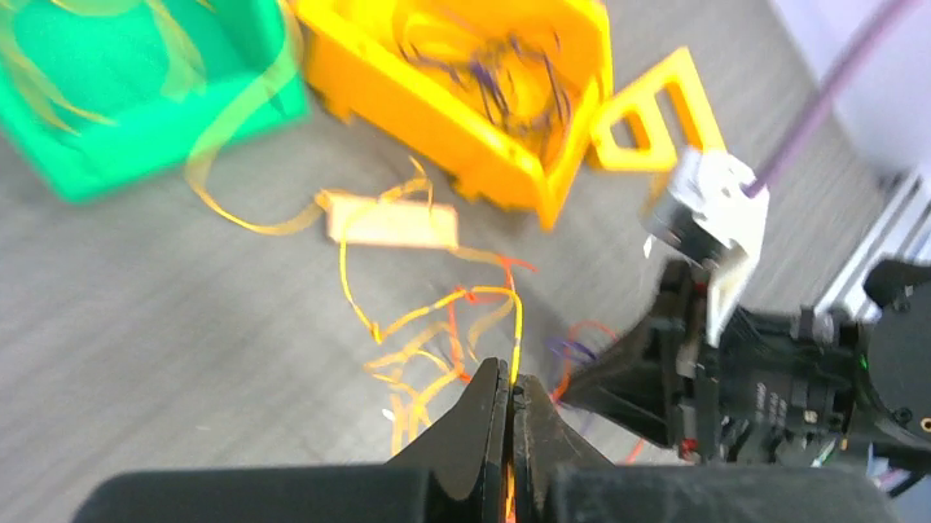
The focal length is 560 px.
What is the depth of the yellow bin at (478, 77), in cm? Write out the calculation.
Real size ~ 16.3 cm
Opposite edges: (334, 114), (593, 114)
Size in pixels = 593 - 334 = 259 px
Distance from the camera = focal length * real size / size in pixels = 560 * 16.3 / 259 = 35.2 cm
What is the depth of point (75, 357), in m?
0.268
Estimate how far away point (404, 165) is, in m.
0.351
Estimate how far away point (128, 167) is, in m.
0.257
